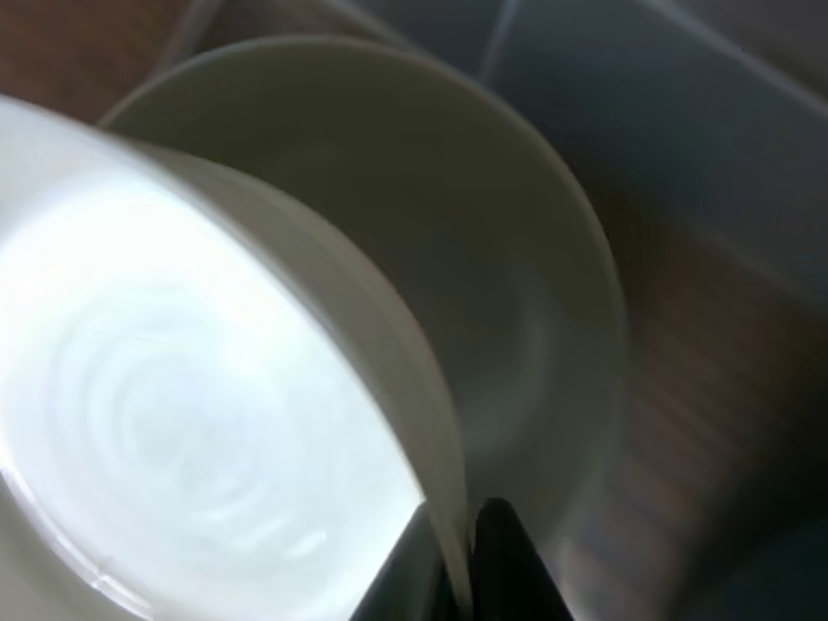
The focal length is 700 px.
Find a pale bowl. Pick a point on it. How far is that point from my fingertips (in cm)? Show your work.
Where the fingertips would meet: pixel (457, 558), depth: about 9.5 cm
Pale bowl: pixel (519, 262), depth: about 18.6 cm
Forward = object depth - fingertip depth = 18.6 - 9.5 = 9.1 cm
Right of the fingertips: about 1.6 cm
Down from the fingertips: about -4.5 cm
Distance = sqrt(forward^2 + right^2 + down^2) = sqrt(9.1^2 + 1.6^2 + (-4.5)^2) = 10.3 cm
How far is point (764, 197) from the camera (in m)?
0.182
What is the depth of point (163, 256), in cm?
11.5
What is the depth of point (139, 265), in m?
0.117
